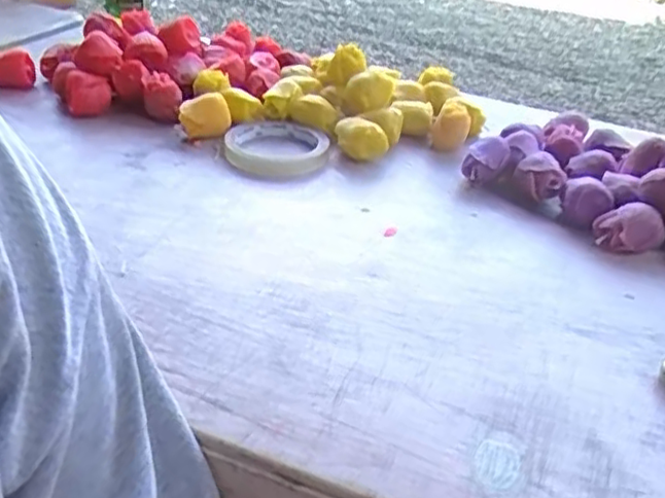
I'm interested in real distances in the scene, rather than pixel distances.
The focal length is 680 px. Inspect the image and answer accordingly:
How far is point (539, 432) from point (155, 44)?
20.57 inches

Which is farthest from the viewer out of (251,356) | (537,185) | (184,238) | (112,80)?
(112,80)

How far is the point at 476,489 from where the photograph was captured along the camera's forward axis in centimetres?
32.2

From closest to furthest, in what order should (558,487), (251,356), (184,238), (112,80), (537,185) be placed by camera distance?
1. (558,487)
2. (251,356)
3. (184,238)
4. (537,185)
5. (112,80)

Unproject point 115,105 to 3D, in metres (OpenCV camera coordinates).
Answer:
(-0.204, -0.135, 0.643)

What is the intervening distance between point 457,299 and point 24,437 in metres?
0.278

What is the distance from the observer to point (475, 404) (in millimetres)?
364

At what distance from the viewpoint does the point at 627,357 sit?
405 mm

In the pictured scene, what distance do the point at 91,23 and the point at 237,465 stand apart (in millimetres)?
516

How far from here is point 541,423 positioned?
35.7 cm

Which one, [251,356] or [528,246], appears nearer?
[251,356]

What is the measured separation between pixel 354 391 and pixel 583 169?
1.047 ft

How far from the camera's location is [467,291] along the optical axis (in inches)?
17.68

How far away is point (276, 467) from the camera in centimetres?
33.0

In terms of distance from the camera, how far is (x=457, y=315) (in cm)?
42.5

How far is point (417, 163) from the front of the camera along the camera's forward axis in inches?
24.24

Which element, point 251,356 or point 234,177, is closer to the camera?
point 251,356

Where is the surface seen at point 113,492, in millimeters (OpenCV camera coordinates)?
(-93, 104, 292)

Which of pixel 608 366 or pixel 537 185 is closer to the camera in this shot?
pixel 608 366

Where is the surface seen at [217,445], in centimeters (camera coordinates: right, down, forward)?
(-5.7, 9.7, 33.8)

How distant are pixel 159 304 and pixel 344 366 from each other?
0.389 feet

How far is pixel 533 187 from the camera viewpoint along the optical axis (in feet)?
1.827

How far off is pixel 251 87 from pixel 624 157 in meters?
0.346
